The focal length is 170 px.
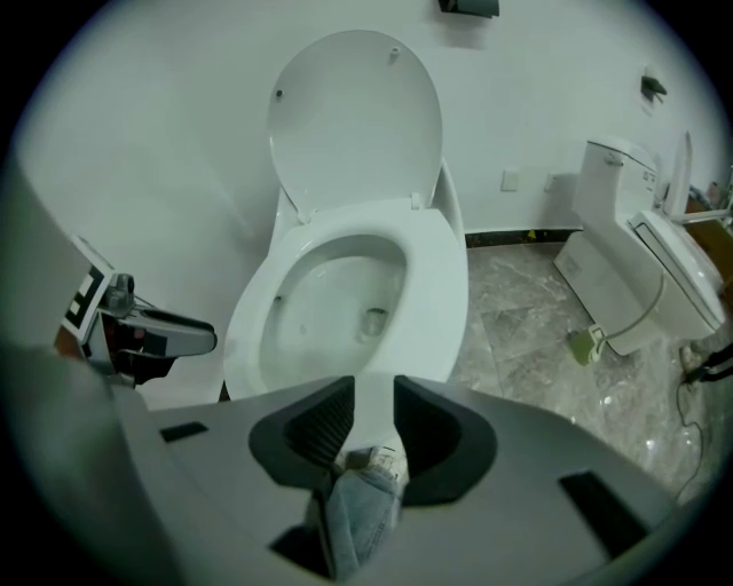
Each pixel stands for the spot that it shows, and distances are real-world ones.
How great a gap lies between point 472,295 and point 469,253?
275 mm

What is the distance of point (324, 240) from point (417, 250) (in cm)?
19.2

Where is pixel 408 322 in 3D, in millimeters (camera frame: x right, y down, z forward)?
(40, 35, 186)

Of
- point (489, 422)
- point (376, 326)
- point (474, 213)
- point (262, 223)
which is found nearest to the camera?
point (489, 422)

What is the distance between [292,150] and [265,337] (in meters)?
0.39

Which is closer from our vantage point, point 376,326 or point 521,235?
point 376,326

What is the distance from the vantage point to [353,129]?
267mm

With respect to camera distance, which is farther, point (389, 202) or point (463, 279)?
point (389, 202)

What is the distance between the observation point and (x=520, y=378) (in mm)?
420

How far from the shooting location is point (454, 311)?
17.8 centimetres

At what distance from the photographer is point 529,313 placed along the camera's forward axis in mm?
540

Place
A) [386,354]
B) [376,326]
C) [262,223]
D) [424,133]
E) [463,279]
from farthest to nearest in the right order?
[262,223]
[376,326]
[424,133]
[463,279]
[386,354]

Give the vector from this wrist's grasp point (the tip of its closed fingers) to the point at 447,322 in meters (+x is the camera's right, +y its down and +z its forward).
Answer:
(0.087, -0.020, 0.067)

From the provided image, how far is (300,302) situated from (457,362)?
511mm

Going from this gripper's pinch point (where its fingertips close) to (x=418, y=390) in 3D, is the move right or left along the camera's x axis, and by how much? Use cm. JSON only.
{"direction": "right", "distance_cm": 3.3}

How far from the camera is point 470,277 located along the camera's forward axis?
0.72 meters

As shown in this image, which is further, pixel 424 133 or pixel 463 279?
pixel 424 133

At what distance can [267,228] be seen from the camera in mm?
783

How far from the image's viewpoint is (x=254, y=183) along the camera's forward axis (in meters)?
0.61

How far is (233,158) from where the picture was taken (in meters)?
0.50

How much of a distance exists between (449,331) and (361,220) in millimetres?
258

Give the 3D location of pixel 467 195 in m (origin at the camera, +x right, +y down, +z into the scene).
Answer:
(0.406, -0.407, 0.626)

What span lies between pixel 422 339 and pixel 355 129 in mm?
388

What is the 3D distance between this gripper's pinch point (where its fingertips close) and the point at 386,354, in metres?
0.07

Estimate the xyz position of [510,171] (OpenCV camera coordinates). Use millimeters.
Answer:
(565, -492, 510)

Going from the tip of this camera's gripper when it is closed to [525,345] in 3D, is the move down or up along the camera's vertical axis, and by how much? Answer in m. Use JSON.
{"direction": "down", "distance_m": 0.139}

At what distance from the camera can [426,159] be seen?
0.878 feet
